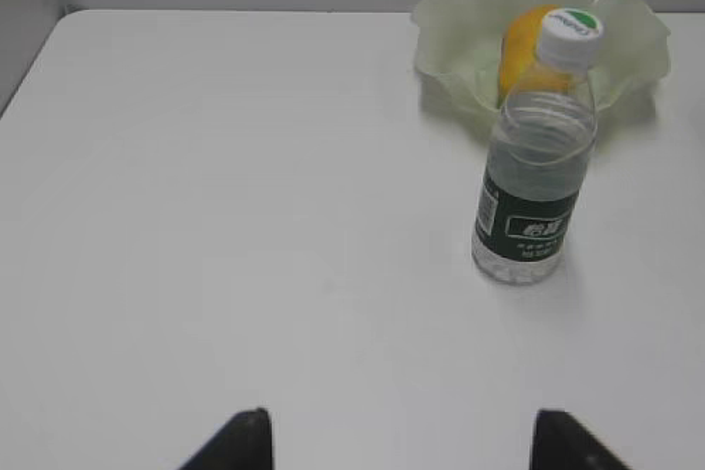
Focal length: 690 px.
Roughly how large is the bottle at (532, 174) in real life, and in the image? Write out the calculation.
Real size ≈ 16.7 cm
Edge pixels: (500, 279), (582, 11)
Size in pixels = √((582 − 500)² + (279 − 11)²) = 280 px
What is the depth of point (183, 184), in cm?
51.4
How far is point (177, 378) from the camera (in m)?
0.40
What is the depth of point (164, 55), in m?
0.63
